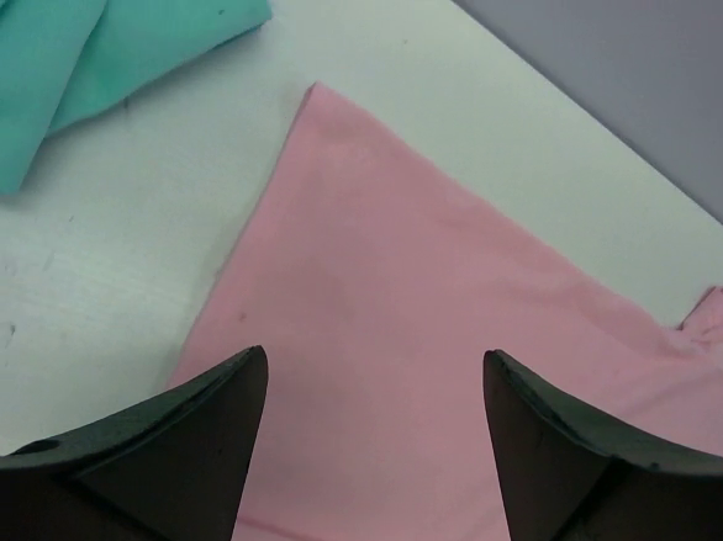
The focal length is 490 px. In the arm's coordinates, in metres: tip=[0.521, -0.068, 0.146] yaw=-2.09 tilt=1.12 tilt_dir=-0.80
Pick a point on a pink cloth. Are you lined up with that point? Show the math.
Pink cloth: pixel (376, 277)
Spot straight below the gripper: (270, 364)
Gap right in the image ≈ 0.062 m
Gap up in the image ≈ 0.053 m
Image right, in the arm's axes = (cos(yaw), sin(yaw)) = (cos(-2.09), sin(-2.09)) = (-0.496, -0.868)
Image up, in the arm's axes = (-sin(yaw), cos(yaw)) = (0.868, -0.496)
Move = gap right × image right + gap up × image up = 0.062 × (-0.496, -0.868) + 0.053 × (0.868, -0.496) = (0.015, -0.080) m
Goal = tip + move = (0.521, -0.068) + (0.015, -0.080) = (0.536, -0.148) m
Distance to move = √(0.015² + (-0.080)²) = 0.081 m
Lined up (within 0.02 m)? 0.081 ≥ 0.02, so no
